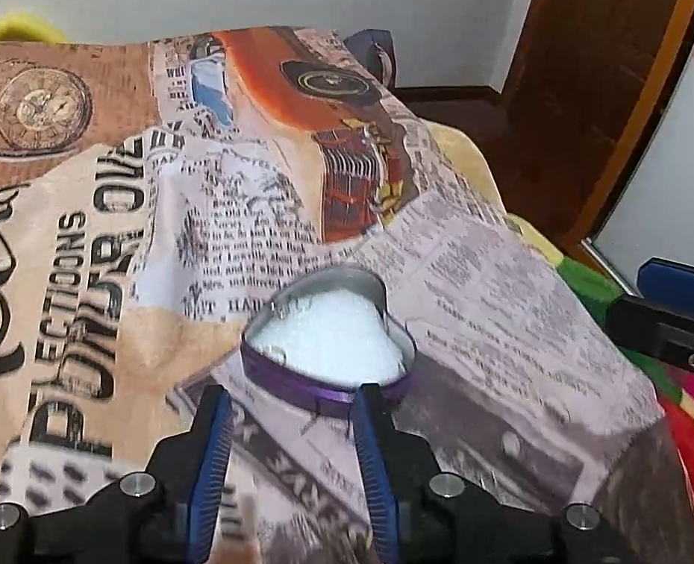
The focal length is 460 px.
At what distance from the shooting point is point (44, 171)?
0.40 meters

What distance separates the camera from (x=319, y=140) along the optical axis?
1.698ft

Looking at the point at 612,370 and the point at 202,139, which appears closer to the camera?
the point at 612,370

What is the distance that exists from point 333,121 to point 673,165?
969mm

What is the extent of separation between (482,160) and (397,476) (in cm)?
60.7

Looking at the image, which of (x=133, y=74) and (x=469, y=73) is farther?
(x=469, y=73)

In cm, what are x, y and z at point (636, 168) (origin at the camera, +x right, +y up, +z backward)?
(81.9, 31.3, -107.4)

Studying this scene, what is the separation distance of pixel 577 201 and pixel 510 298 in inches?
66.28

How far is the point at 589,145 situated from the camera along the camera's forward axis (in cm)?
172.4

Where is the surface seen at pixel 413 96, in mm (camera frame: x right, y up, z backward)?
(311, 829, -1937)

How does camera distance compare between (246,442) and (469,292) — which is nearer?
(246,442)

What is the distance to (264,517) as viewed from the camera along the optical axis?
0.19 metres

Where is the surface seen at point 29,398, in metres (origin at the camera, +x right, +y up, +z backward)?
(-0.174, -0.066, -0.204)

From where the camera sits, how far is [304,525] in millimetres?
192

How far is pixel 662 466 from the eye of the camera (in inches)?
9.51

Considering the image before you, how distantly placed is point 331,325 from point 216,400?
0.576 ft

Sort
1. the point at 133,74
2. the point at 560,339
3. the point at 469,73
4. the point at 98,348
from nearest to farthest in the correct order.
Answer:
the point at 98,348
the point at 560,339
the point at 133,74
the point at 469,73

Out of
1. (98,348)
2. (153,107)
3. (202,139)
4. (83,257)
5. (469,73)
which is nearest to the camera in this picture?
(98,348)

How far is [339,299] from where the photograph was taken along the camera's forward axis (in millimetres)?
300

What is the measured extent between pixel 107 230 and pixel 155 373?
0.430 feet

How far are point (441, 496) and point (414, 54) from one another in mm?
1978

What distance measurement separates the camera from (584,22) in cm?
153.3

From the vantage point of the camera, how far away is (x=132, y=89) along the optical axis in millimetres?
567
